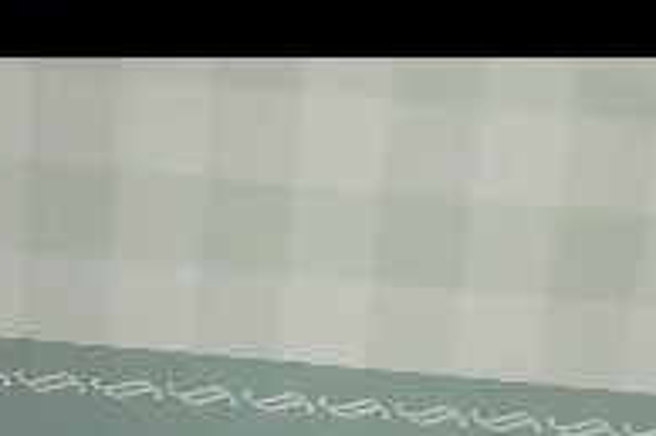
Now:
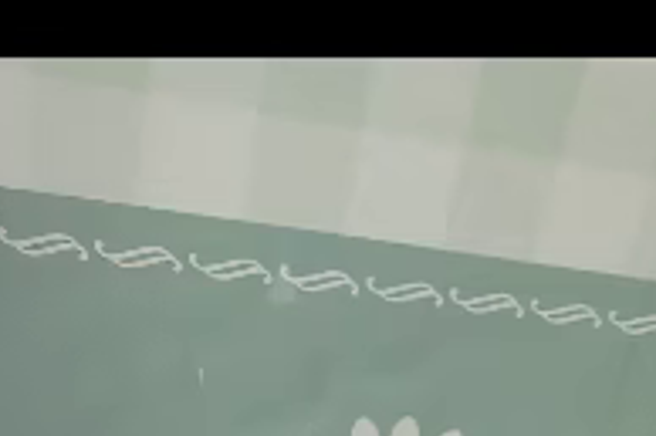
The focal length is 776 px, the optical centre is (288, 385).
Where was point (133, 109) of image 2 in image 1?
[272, 284]
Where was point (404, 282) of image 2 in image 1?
[503, 412]
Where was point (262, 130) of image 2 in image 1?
[374, 293]
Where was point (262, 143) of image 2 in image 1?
[375, 304]
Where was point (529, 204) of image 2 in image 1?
[610, 340]
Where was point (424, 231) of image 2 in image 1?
[518, 368]
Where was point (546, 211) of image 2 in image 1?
[626, 345]
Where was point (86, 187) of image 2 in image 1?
[235, 346]
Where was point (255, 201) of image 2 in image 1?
[371, 350]
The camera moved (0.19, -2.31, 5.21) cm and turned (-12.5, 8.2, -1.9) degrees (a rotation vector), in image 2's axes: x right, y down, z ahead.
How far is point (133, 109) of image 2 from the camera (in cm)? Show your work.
In image 1: (272, 284)
Lens distortion: small
Without the rotation = (272, 284) rotated by (12.5, -8.2, 1.9) degrees = (162, 98)
Disparity in x = 162 - 133 = 29 px
Pixels from centre = 162 - 288 = -126 px
Depth = (focal length * move right - pixels from centre * move ahead) / disparity = (776 * 0.19 - (-126) * 5.21) / 29 = (147.44 - (-656.46)) / 29 = 803.9 / 29 = 27.7 cm
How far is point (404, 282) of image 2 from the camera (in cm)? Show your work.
In image 1: (503, 412)
Lens distortion: small
Without the rotation = (503, 412) rotated by (12.5, -8.2, 1.9) degrees = (391, 248)
Disparity in y = 248 - 282 = -34 px
Pixels from centre = 248 - 385 = -137 px
Depth = (focal length * move down - pixels from centre * move ahead) / disparity = (776 * (-2.31) - (-137) * 5.21) / (-34) = (-1792.56 - (-713.77)) / (-34) = -1078.79 / (-34) = 31.7 cm
